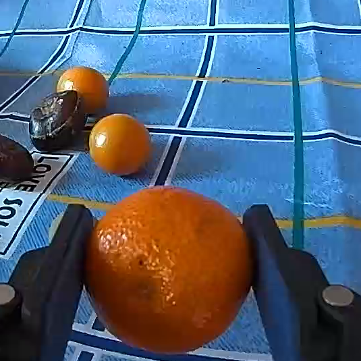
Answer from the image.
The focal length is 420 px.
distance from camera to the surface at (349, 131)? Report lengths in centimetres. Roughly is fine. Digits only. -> 26
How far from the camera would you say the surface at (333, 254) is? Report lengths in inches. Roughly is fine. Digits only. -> 7
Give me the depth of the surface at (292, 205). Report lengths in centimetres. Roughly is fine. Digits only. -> 22
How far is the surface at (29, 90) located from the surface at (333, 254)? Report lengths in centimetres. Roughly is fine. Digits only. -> 28
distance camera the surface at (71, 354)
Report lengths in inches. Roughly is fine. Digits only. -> 6
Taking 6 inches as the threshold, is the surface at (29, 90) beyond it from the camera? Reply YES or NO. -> YES
